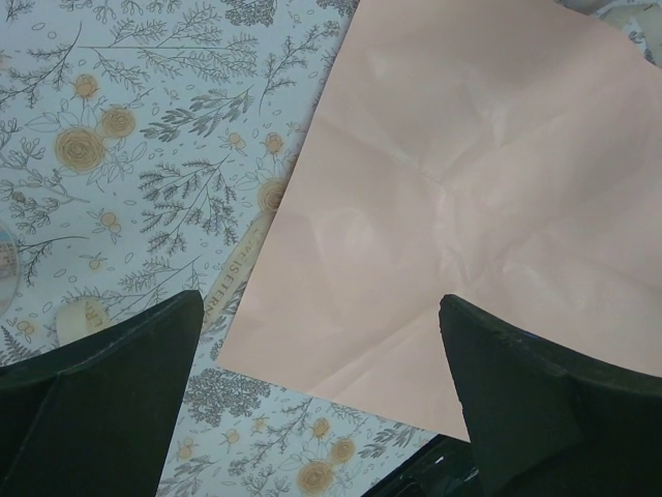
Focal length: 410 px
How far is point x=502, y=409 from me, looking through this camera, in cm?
It's roughly 9.8 centimetres from the lens.
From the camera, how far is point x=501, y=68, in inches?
About 18.9 inches.
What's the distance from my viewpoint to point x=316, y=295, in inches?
Roughly 16.8 inches from the viewpoint.
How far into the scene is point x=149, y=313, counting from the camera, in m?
Around 0.115 metres.
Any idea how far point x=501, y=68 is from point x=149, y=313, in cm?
Around 50.8 centimetres.
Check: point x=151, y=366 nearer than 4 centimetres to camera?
nope
